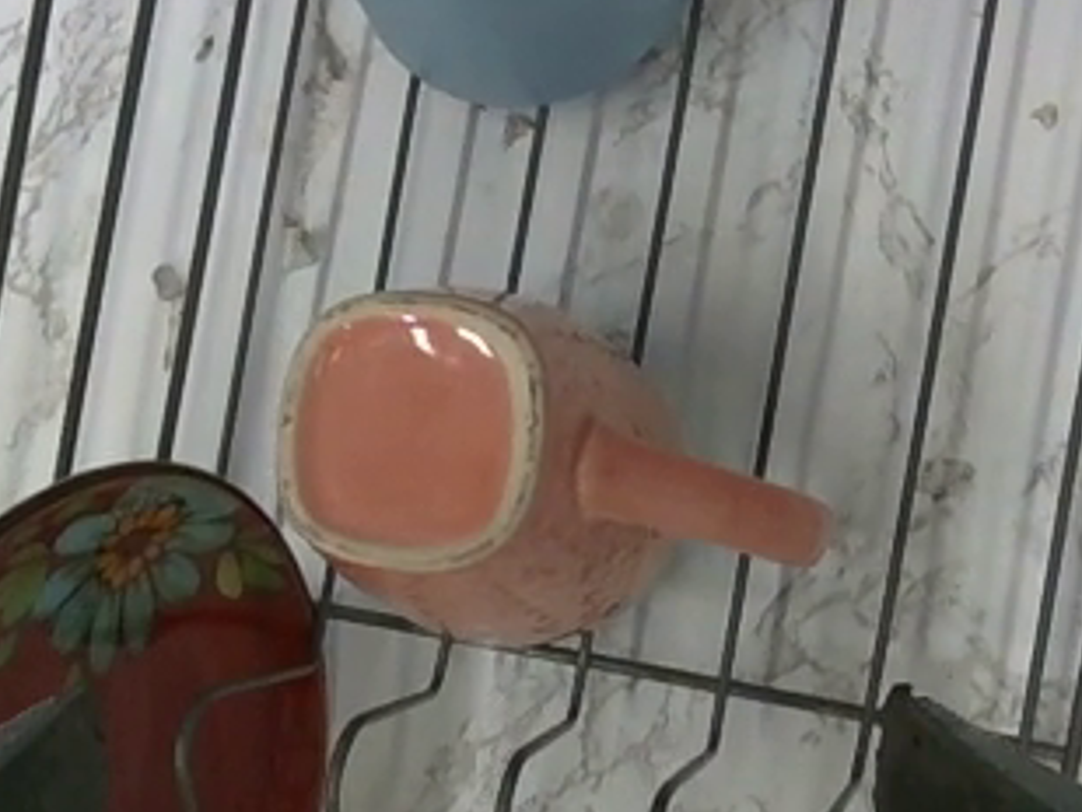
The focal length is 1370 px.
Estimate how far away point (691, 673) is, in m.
0.294
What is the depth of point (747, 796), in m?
0.306
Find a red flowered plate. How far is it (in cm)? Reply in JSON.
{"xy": [138, 582], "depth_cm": 26.2}
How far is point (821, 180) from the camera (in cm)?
30.8
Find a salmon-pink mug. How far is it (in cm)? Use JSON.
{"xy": [488, 470], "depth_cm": 20.8}
